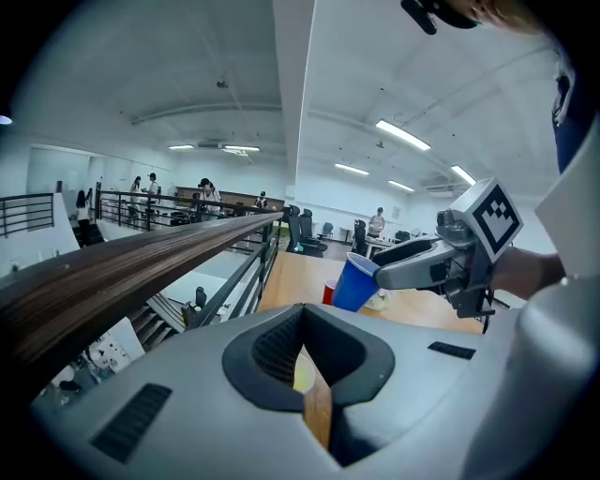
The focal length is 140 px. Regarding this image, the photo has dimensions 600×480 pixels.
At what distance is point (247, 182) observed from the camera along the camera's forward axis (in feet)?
17.897

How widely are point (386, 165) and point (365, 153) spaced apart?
1150 millimetres

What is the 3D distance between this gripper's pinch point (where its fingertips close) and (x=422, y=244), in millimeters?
198

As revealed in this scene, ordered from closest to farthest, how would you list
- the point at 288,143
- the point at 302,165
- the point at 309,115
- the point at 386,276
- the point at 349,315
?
the point at 349,315
the point at 386,276
the point at 288,143
the point at 309,115
the point at 302,165

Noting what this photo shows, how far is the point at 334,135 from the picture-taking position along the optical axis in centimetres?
363.2

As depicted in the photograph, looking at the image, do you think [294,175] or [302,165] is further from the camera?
[302,165]

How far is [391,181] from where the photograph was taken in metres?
5.311

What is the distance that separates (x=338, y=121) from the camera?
2.955 meters

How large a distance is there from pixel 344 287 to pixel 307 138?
5085 mm

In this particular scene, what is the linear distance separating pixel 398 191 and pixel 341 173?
2.921 m

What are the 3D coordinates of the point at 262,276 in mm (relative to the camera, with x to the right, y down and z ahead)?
(-329, 335, 1186)

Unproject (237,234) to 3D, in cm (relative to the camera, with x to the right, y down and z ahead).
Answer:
(-19.8, -0.9, 42.3)

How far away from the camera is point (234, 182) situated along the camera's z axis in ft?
17.585

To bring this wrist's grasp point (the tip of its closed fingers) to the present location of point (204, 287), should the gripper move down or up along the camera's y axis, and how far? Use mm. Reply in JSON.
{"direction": "down", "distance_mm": 1377}

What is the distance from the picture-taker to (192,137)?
3.985 m

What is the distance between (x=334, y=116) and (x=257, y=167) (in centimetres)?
367.9

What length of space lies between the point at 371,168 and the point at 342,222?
8.569 ft

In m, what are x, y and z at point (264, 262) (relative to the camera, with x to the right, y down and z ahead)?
(-0.304, 0.207, 1.165)

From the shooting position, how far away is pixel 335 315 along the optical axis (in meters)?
0.087

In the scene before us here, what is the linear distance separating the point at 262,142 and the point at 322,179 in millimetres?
2766

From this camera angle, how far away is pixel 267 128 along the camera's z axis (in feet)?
12.022

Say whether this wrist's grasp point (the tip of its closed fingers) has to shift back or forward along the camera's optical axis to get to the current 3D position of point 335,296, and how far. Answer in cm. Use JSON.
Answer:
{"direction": "forward", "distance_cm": 9.3}

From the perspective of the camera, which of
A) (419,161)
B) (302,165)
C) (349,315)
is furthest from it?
(302,165)

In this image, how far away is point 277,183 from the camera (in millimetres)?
5653

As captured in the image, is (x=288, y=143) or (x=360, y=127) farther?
(x=360, y=127)

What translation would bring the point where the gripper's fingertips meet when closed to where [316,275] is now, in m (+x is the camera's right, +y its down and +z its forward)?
(0.074, 0.145, 0.621)

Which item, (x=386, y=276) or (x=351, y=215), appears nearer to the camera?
(x=386, y=276)
